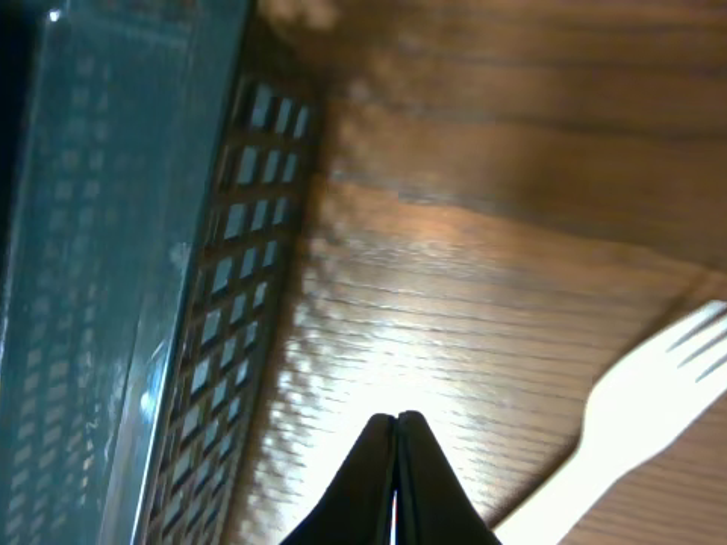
**Question:** Could you estimate how far the spot at pixel (126, 150) is from the camera?
**Answer:** 0.171 meters

**Question:** Calculate the distance from the spot at pixel (465, 223) to the spot at pixel (55, 435).
**Answer:** 0.180 meters

**Question:** Is the spot at pixel (647, 105) nearer to the camera than the spot at pixel (55, 435), or the other way round?
**Answer:** The spot at pixel (647, 105)

**Question:** Please report the distance between the lens and the spot at pixel (482, 350).
**Answer:** 0.153 meters

**Question:** Range to the spot at pixel (552, 300)?
**Answer:** 0.146 meters

**Question:** How far is the spot at pixel (676, 520) away from the spot at pixel (552, 300)?
**Answer:** 0.080 meters

